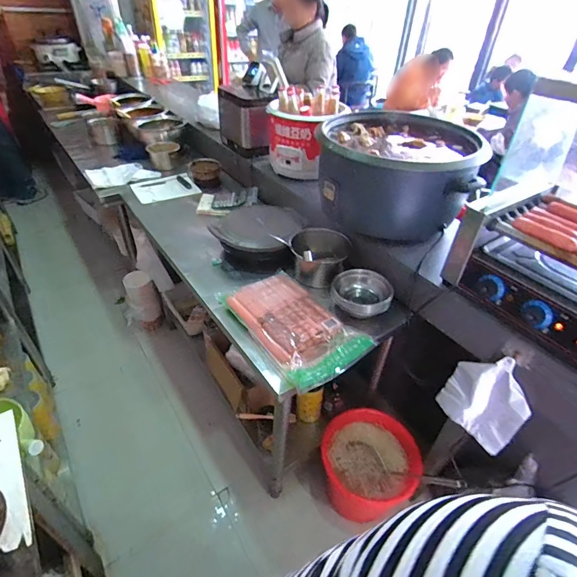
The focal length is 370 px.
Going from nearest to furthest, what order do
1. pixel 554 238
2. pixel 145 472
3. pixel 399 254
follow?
pixel 554 238, pixel 399 254, pixel 145 472

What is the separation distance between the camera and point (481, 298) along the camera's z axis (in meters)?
0.850

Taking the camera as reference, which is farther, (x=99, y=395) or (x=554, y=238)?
(x=99, y=395)

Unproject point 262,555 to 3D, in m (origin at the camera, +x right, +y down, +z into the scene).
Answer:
(-0.084, 0.857, 1.187)

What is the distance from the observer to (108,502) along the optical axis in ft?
4.161

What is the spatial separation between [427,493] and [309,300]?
0.831m

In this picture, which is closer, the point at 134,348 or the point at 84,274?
the point at 134,348

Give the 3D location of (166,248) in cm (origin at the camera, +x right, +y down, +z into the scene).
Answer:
(-38.8, -12.7, 117.1)

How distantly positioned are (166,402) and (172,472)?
0.294m

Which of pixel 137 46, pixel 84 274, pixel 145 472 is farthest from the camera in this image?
pixel 137 46

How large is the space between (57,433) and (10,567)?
0.851m

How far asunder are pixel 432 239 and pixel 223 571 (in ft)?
3.878

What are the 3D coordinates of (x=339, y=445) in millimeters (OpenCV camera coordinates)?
(170, 528, 1239)

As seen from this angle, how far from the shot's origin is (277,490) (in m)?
1.312

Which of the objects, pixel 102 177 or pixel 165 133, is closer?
pixel 102 177

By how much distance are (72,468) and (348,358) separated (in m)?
1.122

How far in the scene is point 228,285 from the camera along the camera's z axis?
1089 millimetres

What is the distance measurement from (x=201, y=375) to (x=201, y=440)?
282 millimetres

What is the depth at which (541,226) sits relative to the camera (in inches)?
30.65

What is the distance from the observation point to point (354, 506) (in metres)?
1.129

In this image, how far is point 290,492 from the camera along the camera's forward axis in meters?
1.313

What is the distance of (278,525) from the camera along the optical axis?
126.2cm

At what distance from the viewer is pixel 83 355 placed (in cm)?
172.1
